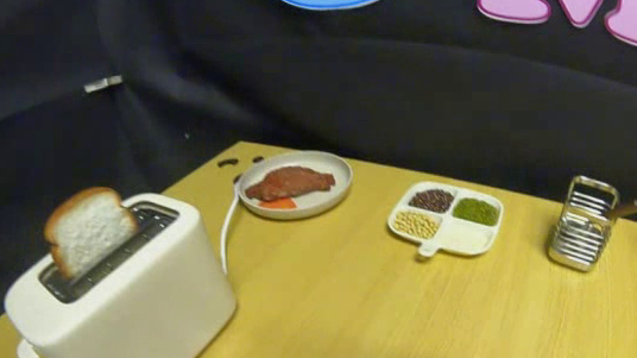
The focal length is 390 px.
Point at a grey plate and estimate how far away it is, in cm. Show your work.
Location: (330, 168)
Opposite edges: (234, 186), (351, 186)
Size in pixels = 351 - 234 = 117 px
Actual size ≈ 21.0 cm
Distance = focal length × actual size / size in pixels = 390 × 21.0 / 117 = 70.0 cm
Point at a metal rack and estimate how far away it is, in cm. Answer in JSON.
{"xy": [585, 228], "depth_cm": 45.0}
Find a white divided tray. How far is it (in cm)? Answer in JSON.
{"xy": [453, 234], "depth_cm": 52.7}
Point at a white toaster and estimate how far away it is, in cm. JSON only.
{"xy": [131, 300], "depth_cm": 30.2}
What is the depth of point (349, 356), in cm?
39.9
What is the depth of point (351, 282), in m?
0.492
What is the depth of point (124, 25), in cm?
75.2
